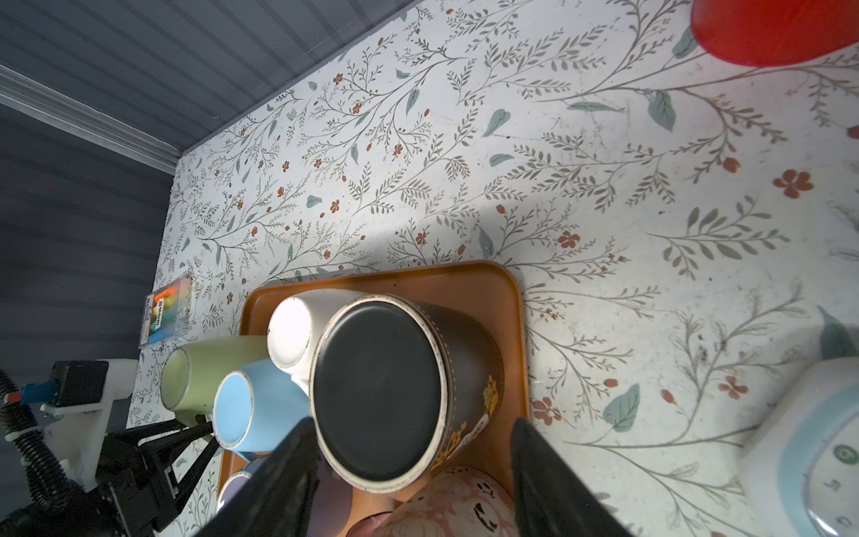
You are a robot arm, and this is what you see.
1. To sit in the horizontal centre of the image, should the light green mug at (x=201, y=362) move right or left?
right
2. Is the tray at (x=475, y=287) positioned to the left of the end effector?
nope
